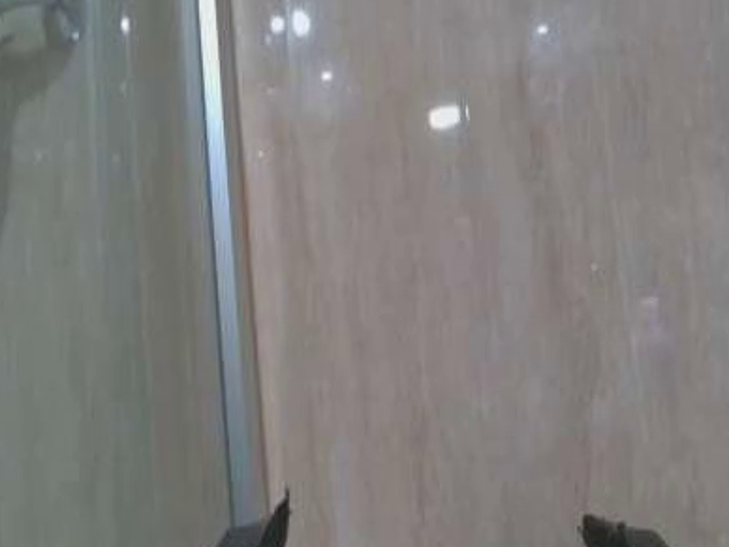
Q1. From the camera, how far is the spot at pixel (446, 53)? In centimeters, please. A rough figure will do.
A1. 74 cm from the camera.

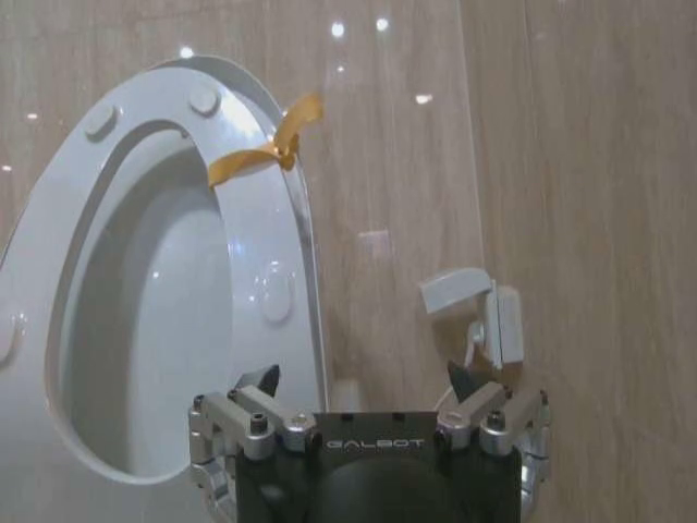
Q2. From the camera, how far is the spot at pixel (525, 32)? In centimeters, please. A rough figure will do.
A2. 47 cm from the camera.

